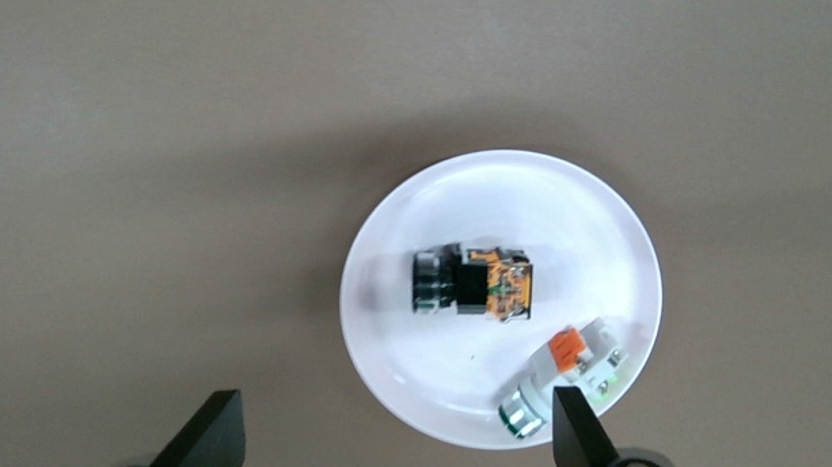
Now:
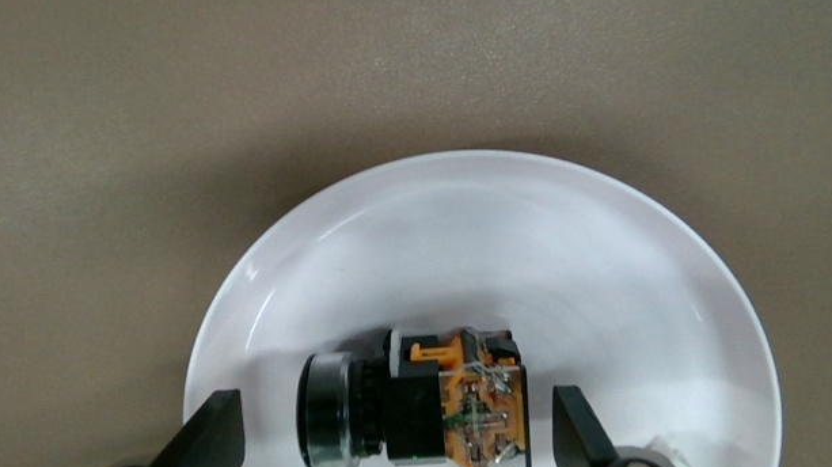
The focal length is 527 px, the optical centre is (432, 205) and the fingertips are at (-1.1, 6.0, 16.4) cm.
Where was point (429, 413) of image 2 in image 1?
[481, 284]
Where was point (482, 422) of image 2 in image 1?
[507, 292]
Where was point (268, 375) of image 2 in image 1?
[385, 265]
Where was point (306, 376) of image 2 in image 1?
[415, 263]
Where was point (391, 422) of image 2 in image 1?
[461, 288]
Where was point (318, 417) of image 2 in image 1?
[422, 284]
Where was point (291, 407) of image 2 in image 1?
[401, 280]
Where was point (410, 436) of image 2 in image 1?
[470, 296]
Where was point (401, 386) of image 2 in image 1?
[467, 269]
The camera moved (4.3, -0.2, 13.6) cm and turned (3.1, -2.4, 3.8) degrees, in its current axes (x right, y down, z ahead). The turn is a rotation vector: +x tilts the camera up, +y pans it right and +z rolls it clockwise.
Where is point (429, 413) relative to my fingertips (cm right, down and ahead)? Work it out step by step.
In image 1: (481, 284)
Lens distortion: small
Corrected for the turn = (481, 284) rotated by (-3.1, 2.4, -3.8) degrees = (510, 310)
Disparity in y = 310 - 413 = -103 px
Pixels from centre = 310 - 205 = 105 px
Depth = (focal length * move down - pixels from centre * move ahead) / disparity = (527 * (-0.2) - 105 * 13.6) / (-103) = (-105.4 - 1428) / (-103) = -1533.4 / (-103) = 14.9 cm
Right of the camera = (x - centre x) * depth / focal length = (429 - 432) * 14.9 / 527 = -0.1 cm
Down from the camera = (y - centre y) * depth / focal length = (413 - 205) * 14.9 / 527 = 5.9 cm
Offset = (right, down, depth) - fingertips = (-0.1, 5.9, 14.9) - (-1.1, 6.0, 16.4) = (1.0, -0.1, -1.5) cm
Between the fingers? yes
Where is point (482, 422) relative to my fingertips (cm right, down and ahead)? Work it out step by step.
In image 1: (507, 292)
Lens distortion: small
Corrected for the turn = (507, 292) rotated by (-3.1, 2.4, -3.8) degrees = (537, 316)
Disparity in y = 316 - 422 = -106 px
Pixels from centre = 316 - 205 = 111 px
Depth = (focal length * move down - pixels from centre * move ahead) / disparity = (527 * (-0.2) - 111 * 13.6) / (-106) = (-105.4 - 1509.6) / (-106) = -1615 / (-106) = 15.2 cm
Right of the camera = (x - centre x) * depth / focal length = (482 - 432) * 15.2 / 527 = 1.4 cm
Down from the camera = (y - centre y) * depth / focal length = (422 - 205) * 15.2 / 527 = 6.3 cm
Offset = (right, down, depth) - fingertips = (1.4, 6.3, 15.2) - (-1.1, 6.0, 16.4) = (2.5, 0.3, -1.2) cm
Between the fingers? maybe
